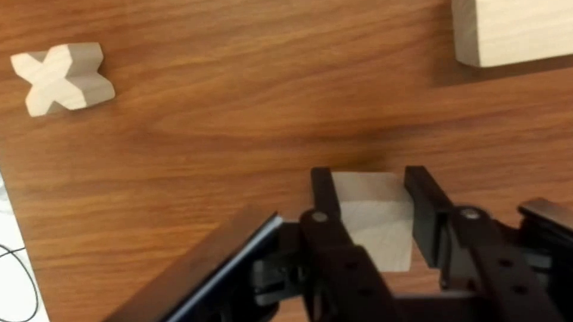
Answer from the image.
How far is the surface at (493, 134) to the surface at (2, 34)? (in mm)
~215 mm
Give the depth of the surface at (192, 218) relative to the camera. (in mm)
~207 mm
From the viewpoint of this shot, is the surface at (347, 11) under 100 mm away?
no
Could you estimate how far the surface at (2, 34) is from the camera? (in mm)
~193 mm
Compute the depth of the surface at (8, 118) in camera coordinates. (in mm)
~203 mm
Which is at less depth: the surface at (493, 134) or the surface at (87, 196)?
the surface at (493, 134)
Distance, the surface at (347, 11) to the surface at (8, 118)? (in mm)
~159 mm
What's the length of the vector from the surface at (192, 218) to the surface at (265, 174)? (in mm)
~42 mm
